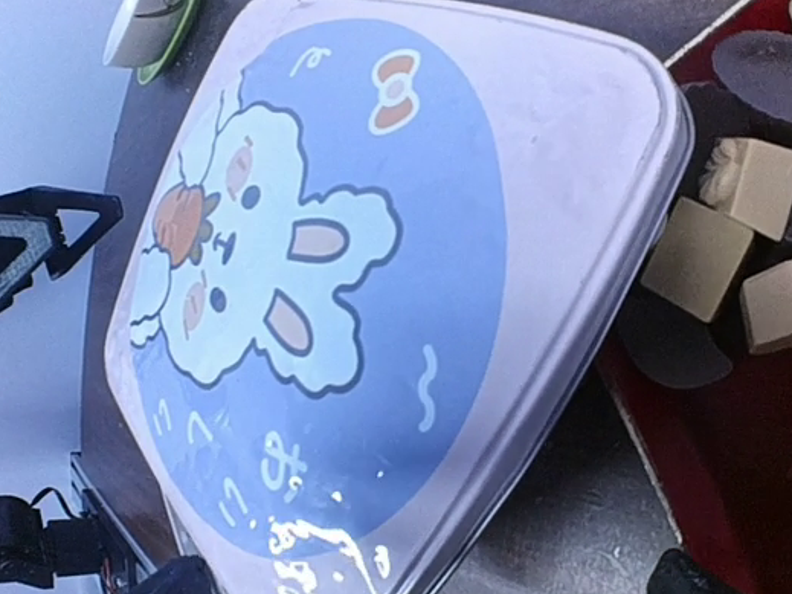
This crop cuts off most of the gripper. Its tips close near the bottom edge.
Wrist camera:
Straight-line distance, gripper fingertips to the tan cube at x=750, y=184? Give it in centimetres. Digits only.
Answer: 10.6
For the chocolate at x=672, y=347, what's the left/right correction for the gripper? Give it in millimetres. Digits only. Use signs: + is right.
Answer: +58
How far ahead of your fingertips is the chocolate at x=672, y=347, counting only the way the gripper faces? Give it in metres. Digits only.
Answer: 0.038
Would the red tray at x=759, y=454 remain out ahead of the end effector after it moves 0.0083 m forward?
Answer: yes
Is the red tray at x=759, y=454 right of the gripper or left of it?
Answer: right
